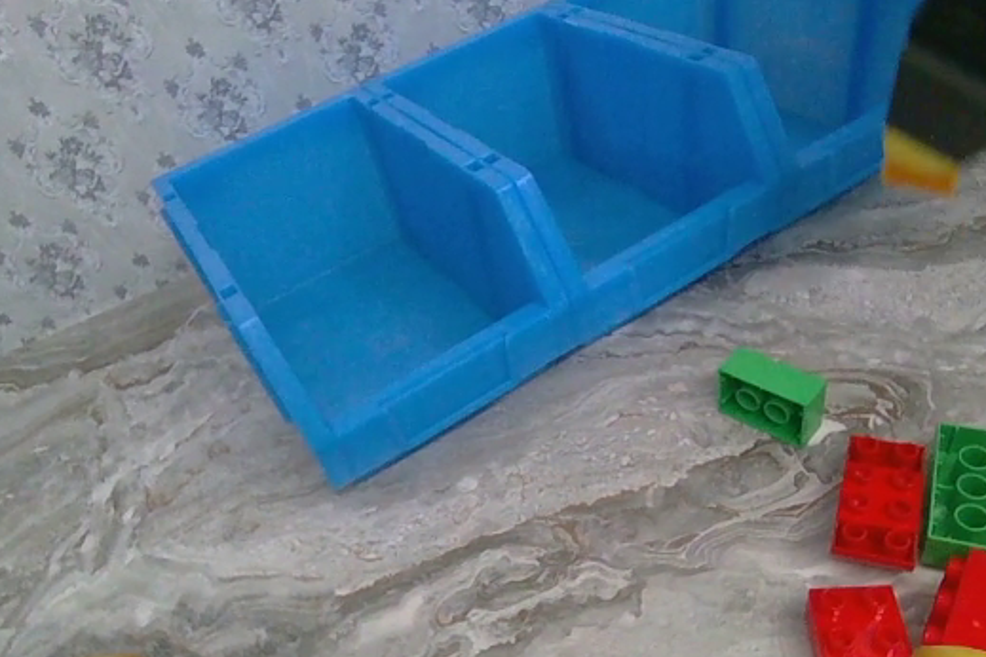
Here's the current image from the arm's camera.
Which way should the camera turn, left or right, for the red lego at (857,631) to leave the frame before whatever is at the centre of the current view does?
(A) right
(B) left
(B) left
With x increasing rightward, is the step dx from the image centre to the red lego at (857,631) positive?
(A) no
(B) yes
(B) yes
